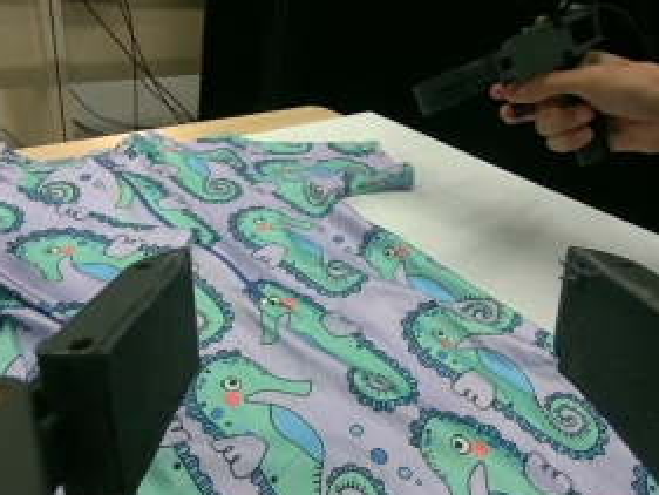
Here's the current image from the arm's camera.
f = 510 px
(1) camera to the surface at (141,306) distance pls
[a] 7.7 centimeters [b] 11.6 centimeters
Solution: a
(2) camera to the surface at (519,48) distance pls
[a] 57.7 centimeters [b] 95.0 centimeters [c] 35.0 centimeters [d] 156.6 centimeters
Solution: c
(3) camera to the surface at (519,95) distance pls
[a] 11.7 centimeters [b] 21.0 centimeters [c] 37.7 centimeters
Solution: c
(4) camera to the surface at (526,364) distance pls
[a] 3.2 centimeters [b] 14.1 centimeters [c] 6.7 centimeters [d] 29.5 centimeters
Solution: d
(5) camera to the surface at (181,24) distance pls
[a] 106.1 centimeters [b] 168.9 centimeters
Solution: b
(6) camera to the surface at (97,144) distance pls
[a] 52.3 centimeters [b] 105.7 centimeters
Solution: a
